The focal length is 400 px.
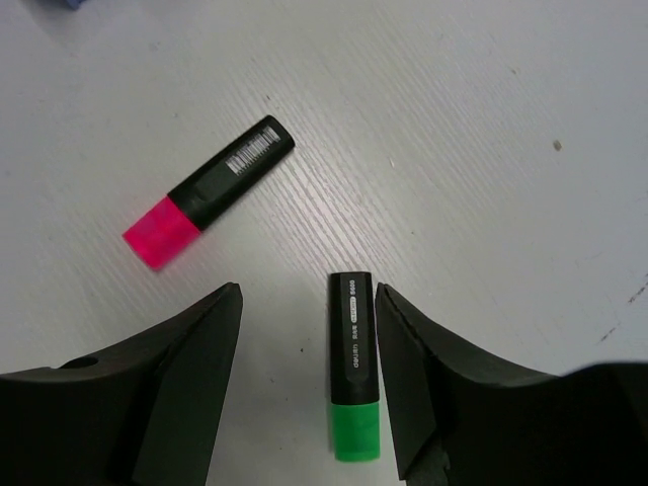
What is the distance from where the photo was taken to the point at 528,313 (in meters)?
0.249

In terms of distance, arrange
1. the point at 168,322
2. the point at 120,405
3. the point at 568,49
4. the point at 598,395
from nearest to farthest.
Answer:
the point at 598,395
the point at 120,405
the point at 168,322
the point at 568,49

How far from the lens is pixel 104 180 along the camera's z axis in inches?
8.67

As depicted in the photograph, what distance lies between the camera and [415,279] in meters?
0.240

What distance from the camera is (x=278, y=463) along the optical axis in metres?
0.227

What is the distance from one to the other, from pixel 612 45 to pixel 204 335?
0.317m

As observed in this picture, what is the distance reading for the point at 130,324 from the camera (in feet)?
0.720

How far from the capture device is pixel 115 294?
8.62 inches

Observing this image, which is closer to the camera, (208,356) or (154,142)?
(208,356)

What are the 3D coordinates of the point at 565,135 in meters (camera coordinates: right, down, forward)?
(0.157, -0.074, 0.256)

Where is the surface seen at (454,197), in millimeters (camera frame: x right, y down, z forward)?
(80, -32, 245)

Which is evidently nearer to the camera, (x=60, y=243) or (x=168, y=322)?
(x=168, y=322)

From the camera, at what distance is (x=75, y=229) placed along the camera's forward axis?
0.713ft

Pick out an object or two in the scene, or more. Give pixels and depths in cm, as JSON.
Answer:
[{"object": "green highlighter", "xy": [353, 375], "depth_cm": 21.9}]

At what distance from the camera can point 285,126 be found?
9.20 inches

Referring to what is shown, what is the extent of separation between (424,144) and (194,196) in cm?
14.0

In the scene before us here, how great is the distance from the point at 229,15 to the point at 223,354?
0.666ft

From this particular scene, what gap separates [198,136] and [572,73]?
0.243 m
